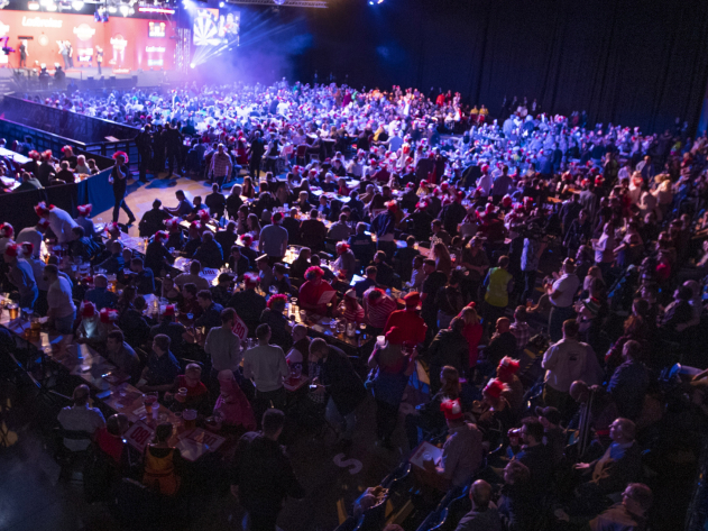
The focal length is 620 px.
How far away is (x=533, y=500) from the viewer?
456cm

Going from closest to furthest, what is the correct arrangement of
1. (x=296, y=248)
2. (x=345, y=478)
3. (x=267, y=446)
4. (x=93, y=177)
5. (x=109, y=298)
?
(x=267, y=446)
(x=345, y=478)
(x=109, y=298)
(x=296, y=248)
(x=93, y=177)

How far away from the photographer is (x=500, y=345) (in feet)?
21.3

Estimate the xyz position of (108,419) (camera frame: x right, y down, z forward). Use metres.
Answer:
(-2.10, 1.31, 5.23)

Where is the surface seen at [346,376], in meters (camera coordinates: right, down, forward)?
(-0.09, 1.06, 6.01)

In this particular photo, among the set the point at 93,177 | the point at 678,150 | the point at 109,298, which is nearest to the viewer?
the point at 109,298

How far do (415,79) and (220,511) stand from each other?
90.7ft

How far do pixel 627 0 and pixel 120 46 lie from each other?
25924 mm

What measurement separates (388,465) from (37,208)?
6927 millimetres

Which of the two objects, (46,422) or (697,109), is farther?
(697,109)

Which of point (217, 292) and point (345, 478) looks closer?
point (345, 478)

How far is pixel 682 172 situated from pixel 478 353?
33.9ft

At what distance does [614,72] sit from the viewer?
24925mm

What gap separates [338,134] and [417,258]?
37.7 ft

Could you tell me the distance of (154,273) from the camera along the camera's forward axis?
28.8ft

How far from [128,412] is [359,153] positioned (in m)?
13.0

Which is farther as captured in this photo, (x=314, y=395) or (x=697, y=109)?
(x=697, y=109)

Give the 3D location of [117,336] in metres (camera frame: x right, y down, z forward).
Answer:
(-2.35, 0.70, 6.06)

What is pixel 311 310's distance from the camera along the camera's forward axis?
24.6ft

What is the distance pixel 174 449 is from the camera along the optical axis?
4.80 m

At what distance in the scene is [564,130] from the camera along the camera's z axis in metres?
21.5

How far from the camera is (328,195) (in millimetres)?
13634

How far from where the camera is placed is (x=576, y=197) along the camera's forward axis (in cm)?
1219
